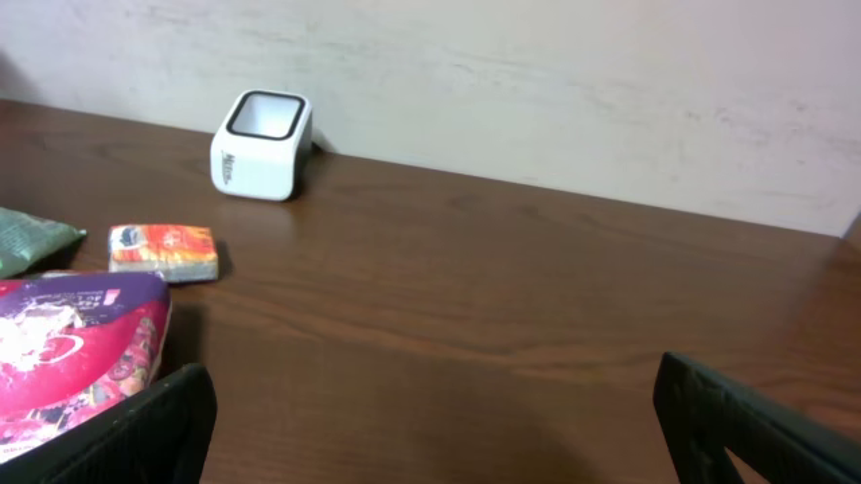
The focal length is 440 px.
Estimate how much forward motion is left before the fingertips draw level with the pale green packet at <34, 235>. -> around 222 millimetres
Say whether the pale green packet at <34, 235> is left of the gripper. Write 1 for yes and 0 for no. -> 1
